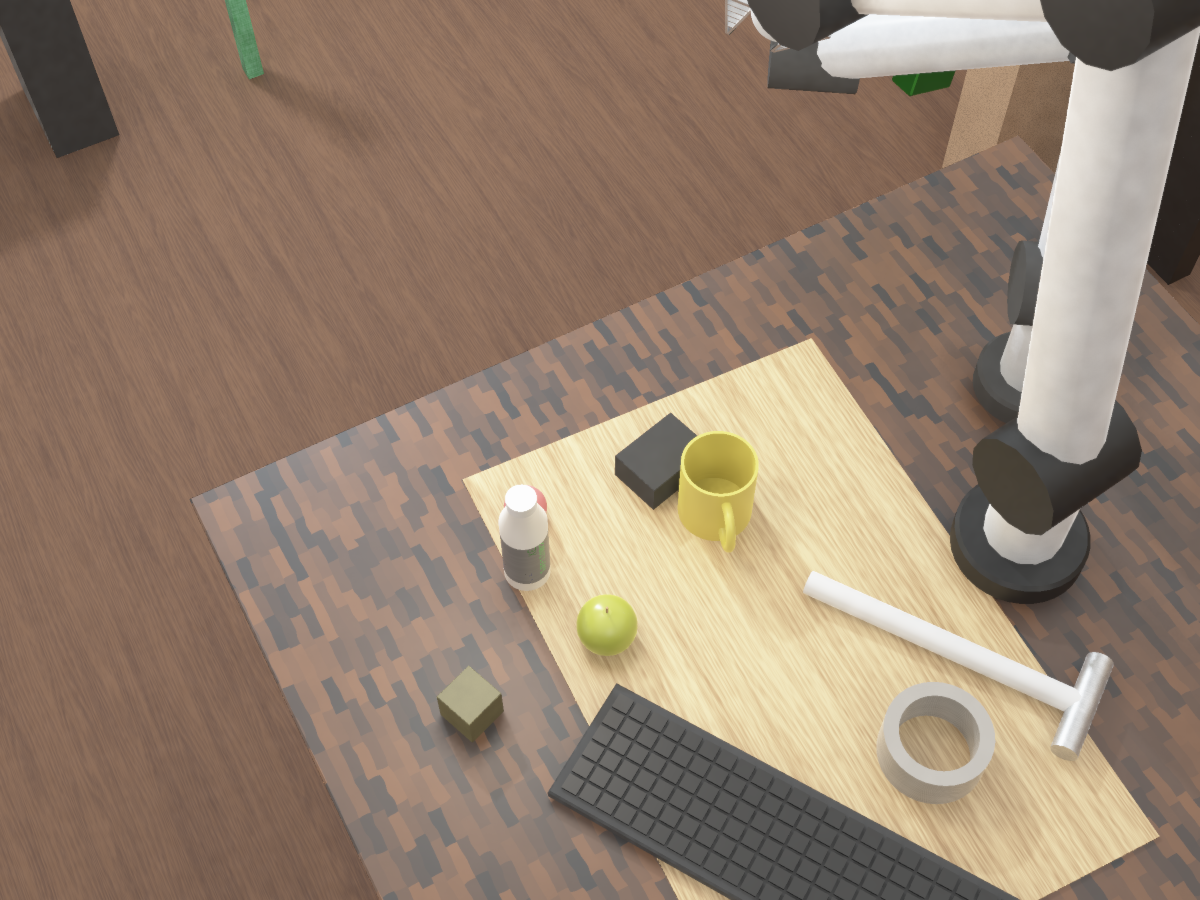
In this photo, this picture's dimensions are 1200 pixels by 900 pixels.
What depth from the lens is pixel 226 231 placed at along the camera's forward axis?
281.9 cm

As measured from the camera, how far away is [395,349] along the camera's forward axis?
8.771 ft

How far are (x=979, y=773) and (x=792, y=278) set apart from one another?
25.36 inches

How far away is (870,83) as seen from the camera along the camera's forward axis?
3.017 meters

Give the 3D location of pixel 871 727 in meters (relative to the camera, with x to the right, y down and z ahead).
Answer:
(0.265, 0.271, 1.520)

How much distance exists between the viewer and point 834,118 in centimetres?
296.7

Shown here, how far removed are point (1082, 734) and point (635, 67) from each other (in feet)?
6.227

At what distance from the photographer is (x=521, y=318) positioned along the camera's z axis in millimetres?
2709

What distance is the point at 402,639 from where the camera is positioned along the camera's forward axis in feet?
5.172

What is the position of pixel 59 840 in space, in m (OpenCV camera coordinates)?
(-0.765, 0.553, 2.206)

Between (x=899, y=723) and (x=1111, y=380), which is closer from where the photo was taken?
(x=1111, y=380)

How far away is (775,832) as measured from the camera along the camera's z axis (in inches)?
56.93

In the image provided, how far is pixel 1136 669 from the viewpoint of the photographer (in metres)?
1.556

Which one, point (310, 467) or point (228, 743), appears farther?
point (228, 743)

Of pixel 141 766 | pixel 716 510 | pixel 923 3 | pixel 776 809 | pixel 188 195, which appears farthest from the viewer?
pixel 188 195

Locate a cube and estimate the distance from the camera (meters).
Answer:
[470,704], 1.490 meters

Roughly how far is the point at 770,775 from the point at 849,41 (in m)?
0.739

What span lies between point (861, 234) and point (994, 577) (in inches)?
19.41
